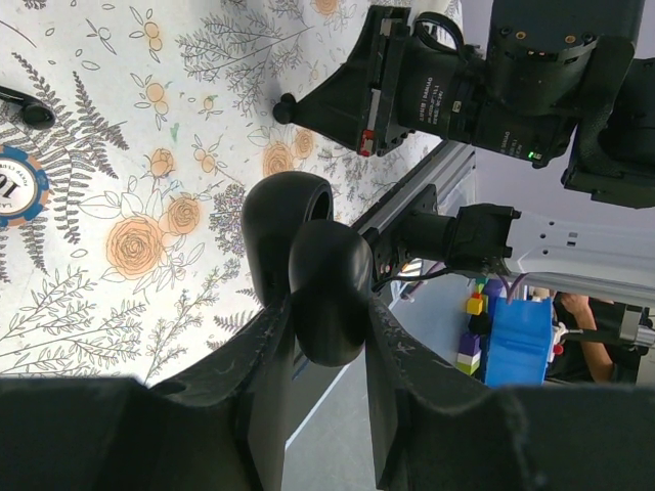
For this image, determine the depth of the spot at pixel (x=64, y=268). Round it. 25cm.
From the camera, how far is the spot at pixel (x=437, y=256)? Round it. 57cm.
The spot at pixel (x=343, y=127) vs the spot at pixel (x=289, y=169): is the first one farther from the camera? No.
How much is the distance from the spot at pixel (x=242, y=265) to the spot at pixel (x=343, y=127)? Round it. 14cm.
